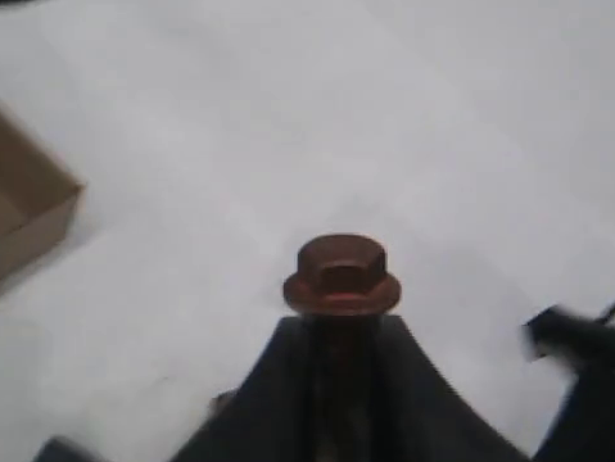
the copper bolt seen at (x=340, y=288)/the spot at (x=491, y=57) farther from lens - The spot at (x=491, y=57)
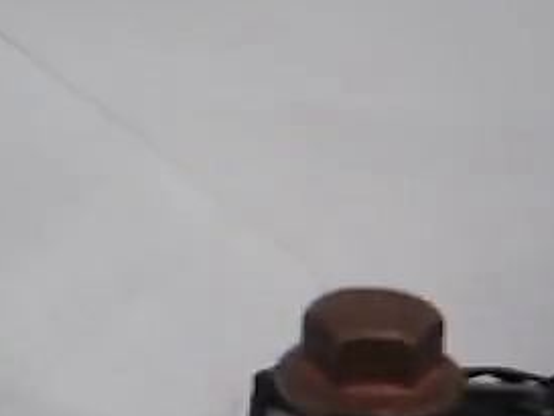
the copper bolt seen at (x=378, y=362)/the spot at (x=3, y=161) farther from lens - The spot at (x=3, y=161)
